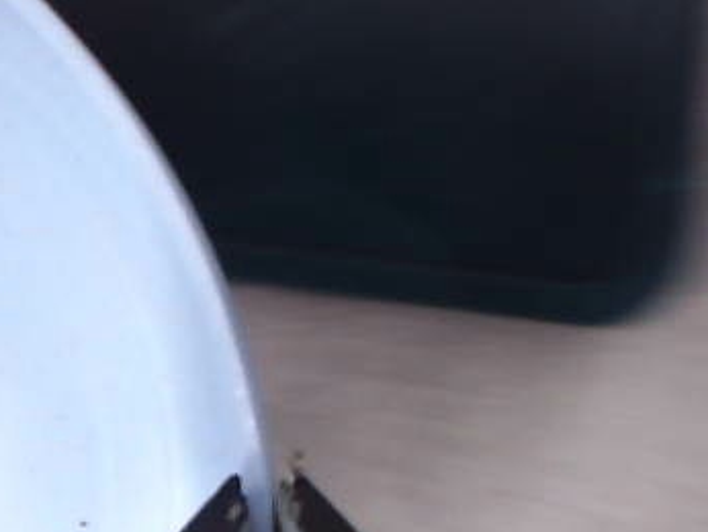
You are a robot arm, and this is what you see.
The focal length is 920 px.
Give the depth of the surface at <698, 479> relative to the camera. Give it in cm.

24.2

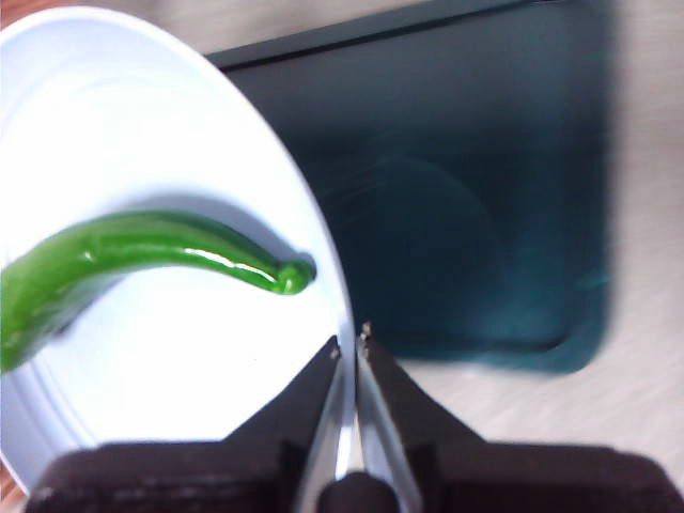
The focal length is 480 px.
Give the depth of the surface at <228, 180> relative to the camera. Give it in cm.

14.3

